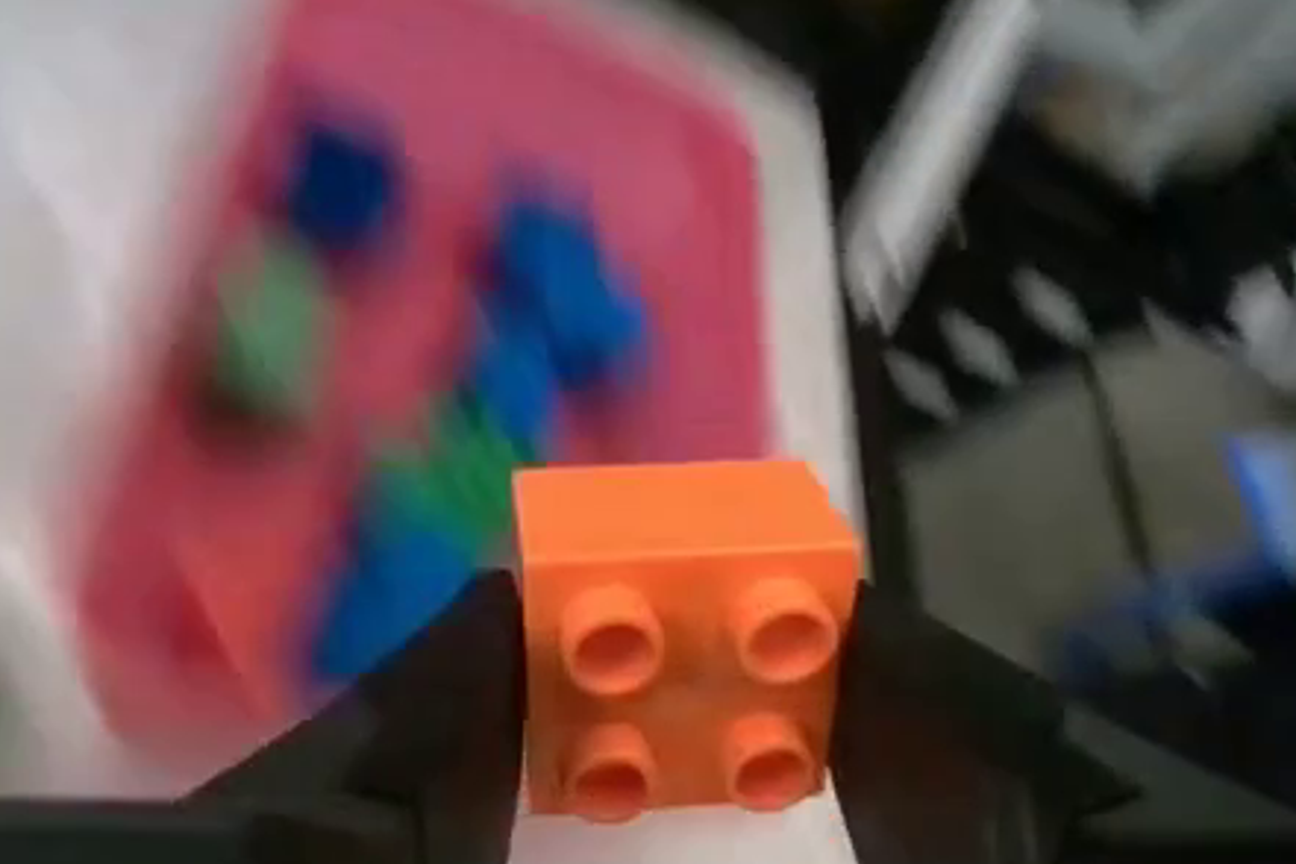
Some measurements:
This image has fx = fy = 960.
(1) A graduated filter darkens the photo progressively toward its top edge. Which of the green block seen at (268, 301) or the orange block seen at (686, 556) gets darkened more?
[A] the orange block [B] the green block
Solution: B
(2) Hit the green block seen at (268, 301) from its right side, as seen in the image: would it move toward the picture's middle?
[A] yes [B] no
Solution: B
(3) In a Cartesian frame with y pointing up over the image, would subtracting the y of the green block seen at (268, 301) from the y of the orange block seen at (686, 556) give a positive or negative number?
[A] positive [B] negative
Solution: B
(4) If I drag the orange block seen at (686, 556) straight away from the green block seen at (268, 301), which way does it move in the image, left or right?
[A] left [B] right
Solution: B
